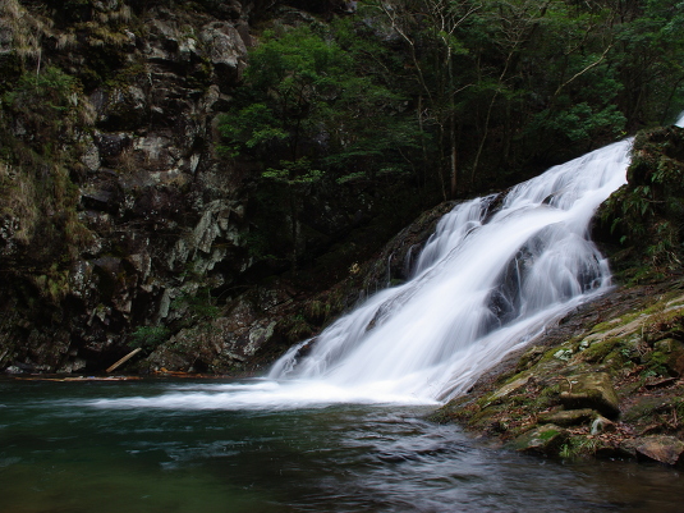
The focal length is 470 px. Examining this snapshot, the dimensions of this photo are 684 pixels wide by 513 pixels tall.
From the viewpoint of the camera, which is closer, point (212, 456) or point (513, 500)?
point (513, 500)

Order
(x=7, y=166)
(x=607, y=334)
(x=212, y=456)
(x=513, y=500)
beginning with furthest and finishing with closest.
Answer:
(x=7, y=166) > (x=607, y=334) > (x=212, y=456) > (x=513, y=500)

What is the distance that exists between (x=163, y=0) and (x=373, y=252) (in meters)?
11.4

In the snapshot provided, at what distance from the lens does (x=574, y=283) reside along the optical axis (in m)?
8.19

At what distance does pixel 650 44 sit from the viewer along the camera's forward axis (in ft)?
54.3

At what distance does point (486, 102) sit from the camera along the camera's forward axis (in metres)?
17.7

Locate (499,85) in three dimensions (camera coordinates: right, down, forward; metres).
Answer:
(4.87, -5.31, 14.76)

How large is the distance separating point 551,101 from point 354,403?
13818mm

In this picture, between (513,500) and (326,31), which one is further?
(326,31)

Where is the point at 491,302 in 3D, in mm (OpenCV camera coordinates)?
(2706, 834, 8620)

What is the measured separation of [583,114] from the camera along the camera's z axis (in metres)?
16.7

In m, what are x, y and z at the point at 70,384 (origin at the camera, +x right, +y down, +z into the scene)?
(-5.75, 2.71, 9.98)

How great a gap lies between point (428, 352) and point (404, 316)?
169 centimetres

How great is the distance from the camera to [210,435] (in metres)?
4.99

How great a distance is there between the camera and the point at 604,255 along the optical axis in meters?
8.55

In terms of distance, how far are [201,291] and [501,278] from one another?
9512mm

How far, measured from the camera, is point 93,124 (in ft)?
45.5

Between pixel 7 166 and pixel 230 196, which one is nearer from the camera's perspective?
pixel 7 166

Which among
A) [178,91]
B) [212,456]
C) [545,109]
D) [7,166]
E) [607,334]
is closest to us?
[212,456]

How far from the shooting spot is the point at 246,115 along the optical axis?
1447 centimetres

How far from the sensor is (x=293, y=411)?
254 inches

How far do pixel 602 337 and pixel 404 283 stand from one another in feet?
23.6

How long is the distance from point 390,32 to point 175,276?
43.3 feet
